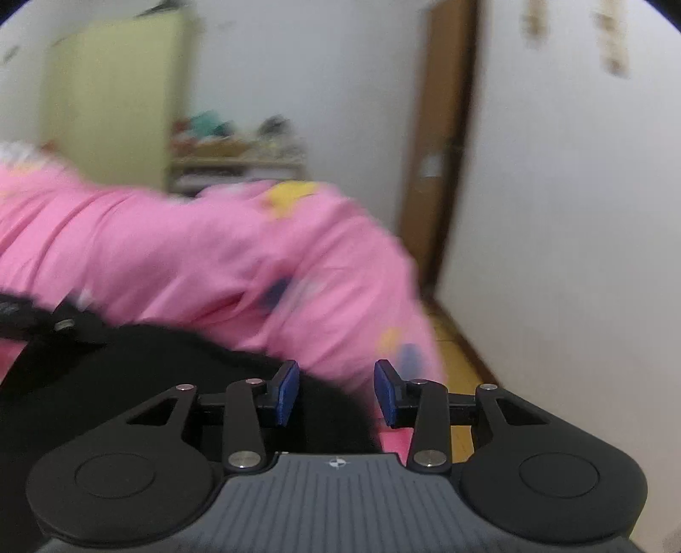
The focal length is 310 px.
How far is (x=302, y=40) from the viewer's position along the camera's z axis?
5.455ft

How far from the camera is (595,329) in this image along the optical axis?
73.2cm

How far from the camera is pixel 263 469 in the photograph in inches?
2.18

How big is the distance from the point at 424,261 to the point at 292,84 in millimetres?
1477

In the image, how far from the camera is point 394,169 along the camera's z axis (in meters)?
2.225

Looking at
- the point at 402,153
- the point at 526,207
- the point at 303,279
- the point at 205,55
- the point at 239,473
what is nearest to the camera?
the point at 239,473

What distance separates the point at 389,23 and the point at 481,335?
218.6 centimetres

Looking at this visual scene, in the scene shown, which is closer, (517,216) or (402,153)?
(517,216)

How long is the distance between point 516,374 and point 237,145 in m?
1.927

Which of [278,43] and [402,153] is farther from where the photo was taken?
[402,153]

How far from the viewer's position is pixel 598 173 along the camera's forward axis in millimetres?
678

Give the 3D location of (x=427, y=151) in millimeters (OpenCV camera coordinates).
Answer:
(547, -853, 1748)

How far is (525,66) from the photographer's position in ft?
2.892

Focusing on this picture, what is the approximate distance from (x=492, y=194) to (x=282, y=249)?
4.198 ft

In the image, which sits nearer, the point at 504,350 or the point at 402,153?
the point at 504,350

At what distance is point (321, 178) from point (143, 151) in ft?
4.057

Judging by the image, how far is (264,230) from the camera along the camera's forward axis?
0.337 m

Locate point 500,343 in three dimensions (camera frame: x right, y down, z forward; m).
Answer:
(0.705, 0.223, 1.235)

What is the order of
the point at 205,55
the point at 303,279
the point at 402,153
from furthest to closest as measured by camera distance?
the point at 402,153 → the point at 205,55 → the point at 303,279

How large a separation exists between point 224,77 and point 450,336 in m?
2.191

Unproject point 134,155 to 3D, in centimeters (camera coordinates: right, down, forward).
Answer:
(-118.7, -79.4, 146.0)

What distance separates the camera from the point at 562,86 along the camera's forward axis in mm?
727

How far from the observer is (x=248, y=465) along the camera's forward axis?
5.5cm
